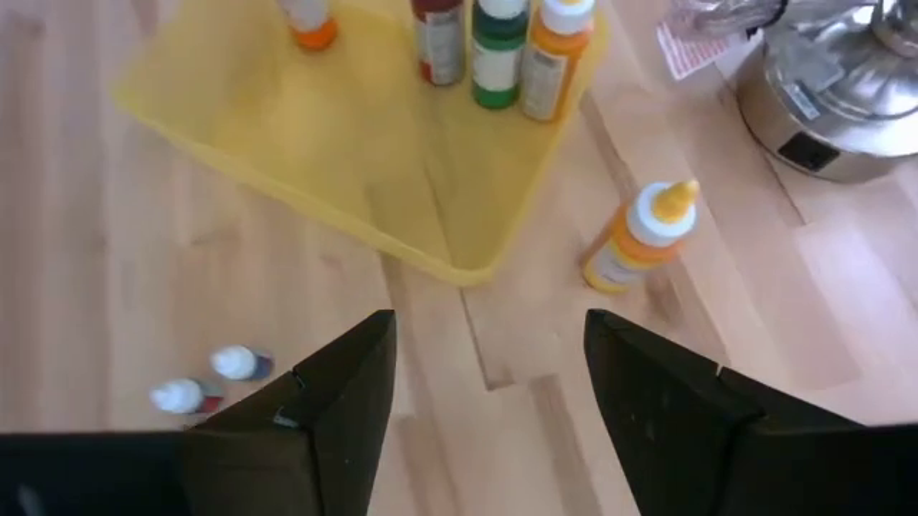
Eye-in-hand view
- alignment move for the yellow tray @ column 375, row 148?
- The planar move that aligns the end effector with the yellow tray @ column 375, row 148 is 2.7 inches to the left and 0.4 inches up.
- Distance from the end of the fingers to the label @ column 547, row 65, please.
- The gap between the jaw tips and the label @ column 547, row 65 is about 8.6 inches.
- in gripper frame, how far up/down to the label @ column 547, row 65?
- The up/down offset of the label @ column 547, row 65 from the tool axis, in the gripper's own frame, is 2.5 inches up.
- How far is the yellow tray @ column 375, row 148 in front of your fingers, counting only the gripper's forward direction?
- The approach depth from the fingertips to the yellow tray @ column 375, row 148 is about 9.5 inches.
